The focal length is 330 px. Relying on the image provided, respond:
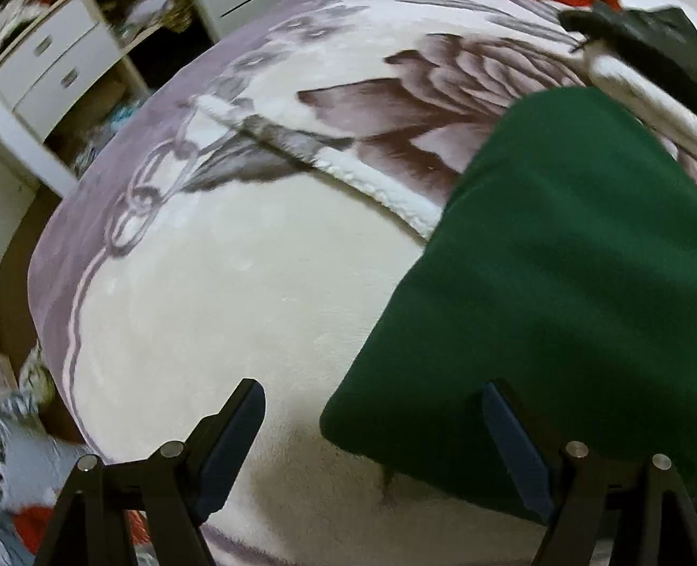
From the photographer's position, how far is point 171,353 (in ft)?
0.809

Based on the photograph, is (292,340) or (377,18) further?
(377,18)

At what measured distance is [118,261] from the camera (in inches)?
12.13

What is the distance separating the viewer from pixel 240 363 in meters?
0.230

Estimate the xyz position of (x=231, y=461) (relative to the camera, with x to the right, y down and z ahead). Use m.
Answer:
(-0.038, 0.055, 0.087)

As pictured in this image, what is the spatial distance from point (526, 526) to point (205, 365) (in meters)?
0.261

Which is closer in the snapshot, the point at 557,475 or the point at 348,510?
the point at 557,475

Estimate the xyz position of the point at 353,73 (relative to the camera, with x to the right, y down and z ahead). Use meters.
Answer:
(0.001, -0.265, 0.352)

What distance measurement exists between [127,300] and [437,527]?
13.37 inches

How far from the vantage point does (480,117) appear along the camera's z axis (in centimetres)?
28.4

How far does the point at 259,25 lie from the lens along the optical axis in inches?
19.97

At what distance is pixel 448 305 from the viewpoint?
14.6 cm

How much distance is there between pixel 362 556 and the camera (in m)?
0.158

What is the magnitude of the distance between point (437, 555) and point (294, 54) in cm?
60.0

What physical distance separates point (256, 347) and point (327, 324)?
5.7cm

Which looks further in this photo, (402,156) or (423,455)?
(402,156)

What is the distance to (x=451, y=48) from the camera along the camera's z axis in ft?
1.160

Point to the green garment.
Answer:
(572, 270)
